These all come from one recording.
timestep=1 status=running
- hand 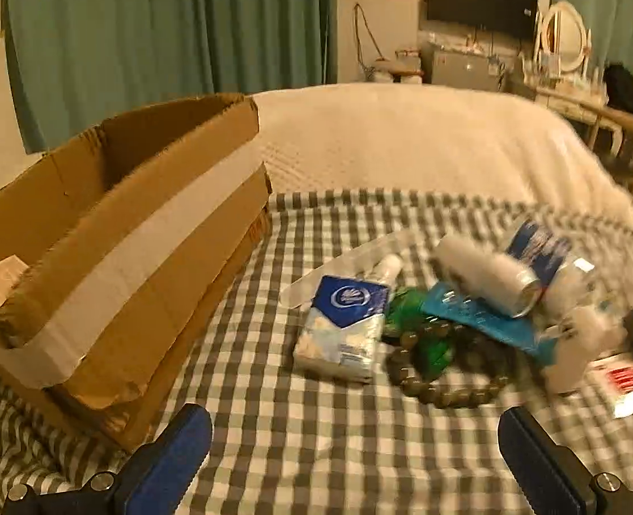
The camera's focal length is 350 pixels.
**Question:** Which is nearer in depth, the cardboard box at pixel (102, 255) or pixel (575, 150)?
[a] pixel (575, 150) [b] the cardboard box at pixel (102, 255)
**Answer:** [b] the cardboard box at pixel (102, 255)

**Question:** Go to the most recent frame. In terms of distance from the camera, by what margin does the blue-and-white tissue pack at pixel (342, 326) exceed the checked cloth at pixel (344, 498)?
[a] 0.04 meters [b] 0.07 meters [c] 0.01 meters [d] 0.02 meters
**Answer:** [b] 0.07 meters

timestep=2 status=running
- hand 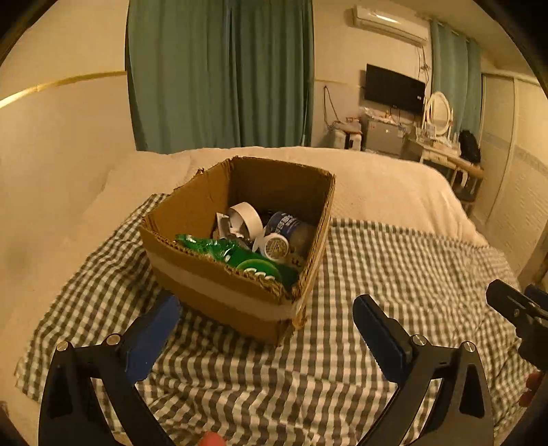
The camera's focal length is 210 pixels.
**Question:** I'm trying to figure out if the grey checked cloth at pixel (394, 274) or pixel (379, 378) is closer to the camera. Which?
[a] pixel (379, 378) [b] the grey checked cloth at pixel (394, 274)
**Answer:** [a] pixel (379, 378)

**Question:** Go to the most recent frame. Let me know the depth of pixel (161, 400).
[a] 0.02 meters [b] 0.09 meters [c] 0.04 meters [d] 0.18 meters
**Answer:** [d] 0.18 meters

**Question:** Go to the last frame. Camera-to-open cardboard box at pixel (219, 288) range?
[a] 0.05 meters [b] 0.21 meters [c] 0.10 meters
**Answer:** [b] 0.21 meters

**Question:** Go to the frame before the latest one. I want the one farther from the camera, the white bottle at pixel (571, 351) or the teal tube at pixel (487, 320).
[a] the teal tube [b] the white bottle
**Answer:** [a] the teal tube

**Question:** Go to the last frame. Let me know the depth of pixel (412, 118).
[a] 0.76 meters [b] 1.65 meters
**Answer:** [b] 1.65 meters

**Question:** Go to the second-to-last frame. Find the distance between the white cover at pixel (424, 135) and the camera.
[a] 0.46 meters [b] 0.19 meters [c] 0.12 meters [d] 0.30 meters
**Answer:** [a] 0.46 meters

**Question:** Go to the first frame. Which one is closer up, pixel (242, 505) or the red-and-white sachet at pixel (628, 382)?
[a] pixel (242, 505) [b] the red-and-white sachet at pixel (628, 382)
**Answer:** [a] pixel (242, 505)

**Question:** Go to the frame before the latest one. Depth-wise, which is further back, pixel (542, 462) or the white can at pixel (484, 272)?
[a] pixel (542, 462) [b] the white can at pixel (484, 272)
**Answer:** [b] the white can at pixel (484, 272)

